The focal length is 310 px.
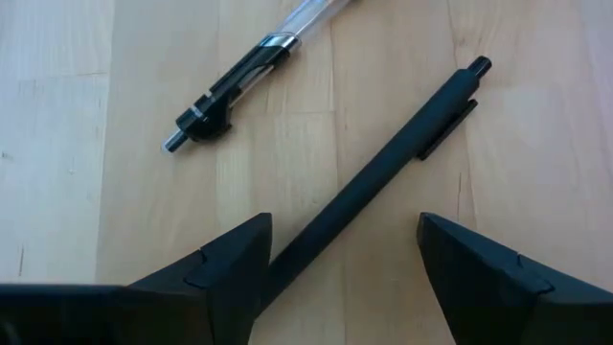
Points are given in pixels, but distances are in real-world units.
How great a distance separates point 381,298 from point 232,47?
108 millimetres

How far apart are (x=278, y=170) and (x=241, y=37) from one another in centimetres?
5.5

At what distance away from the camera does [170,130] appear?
4.69 inches

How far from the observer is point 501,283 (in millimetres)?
66

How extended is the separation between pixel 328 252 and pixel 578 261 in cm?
8.1

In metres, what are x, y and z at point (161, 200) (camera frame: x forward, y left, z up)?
(0.115, 0.055, -0.009)

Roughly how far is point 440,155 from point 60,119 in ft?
0.487

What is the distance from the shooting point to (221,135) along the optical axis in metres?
0.117

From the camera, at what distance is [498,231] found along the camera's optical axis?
0.339 ft

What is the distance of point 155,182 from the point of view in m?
0.117

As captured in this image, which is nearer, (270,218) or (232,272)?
(232,272)

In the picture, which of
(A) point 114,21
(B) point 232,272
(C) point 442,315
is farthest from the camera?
(A) point 114,21

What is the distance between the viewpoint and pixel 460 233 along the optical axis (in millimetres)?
87

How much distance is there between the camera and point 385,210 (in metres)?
0.108

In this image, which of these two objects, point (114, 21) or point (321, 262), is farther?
point (114, 21)

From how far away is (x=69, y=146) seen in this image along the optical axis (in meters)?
0.122

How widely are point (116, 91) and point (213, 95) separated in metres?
0.045

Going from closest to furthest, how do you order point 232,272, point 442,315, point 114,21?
point 232,272, point 442,315, point 114,21

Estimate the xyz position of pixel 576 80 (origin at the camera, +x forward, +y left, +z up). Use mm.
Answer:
(108, -94, 33)

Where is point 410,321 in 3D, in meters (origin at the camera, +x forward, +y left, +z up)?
(0.102, -0.033, -0.048)

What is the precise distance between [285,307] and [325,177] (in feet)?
0.153

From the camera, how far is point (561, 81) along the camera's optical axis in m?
0.109

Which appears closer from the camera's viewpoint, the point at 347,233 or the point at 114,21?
the point at 347,233
